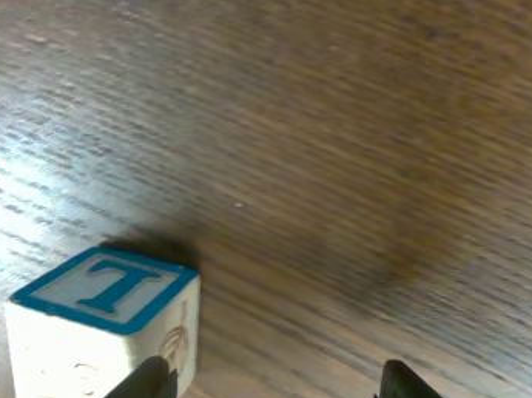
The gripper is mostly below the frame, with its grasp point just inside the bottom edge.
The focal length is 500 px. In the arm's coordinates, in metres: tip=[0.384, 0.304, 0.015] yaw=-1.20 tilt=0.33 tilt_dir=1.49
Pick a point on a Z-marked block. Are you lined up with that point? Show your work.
Z-marked block: pixel (104, 315)
Spot straight below the gripper: (300, 328)
Gap right in the picture ≈ -0.033 m
Gap up in the picture ≈ 0.011 m
Picture right, in the arm's axes = (cos(yaw), sin(yaw)) = (cos(-1.20), sin(-1.20)) = (0.362, -0.932)
Picture up, in the arm's axes = (-sin(yaw), cos(yaw)) = (0.932, 0.362)
Move = gap right * picture right + gap up * picture up = -0.033 * (0.362, -0.932) + 0.011 * (0.932, 0.362) = (-0.002, 0.035) m
Target = tip + move = (0.384, 0.304) + (-0.002, 0.035) = (0.382, 0.339) m
Distance to move = sqrt((-0.002)^2 + 0.035^2) = 0.035 m
Lined up (within 0.02 m)? 0.035 >= 0.02, so no
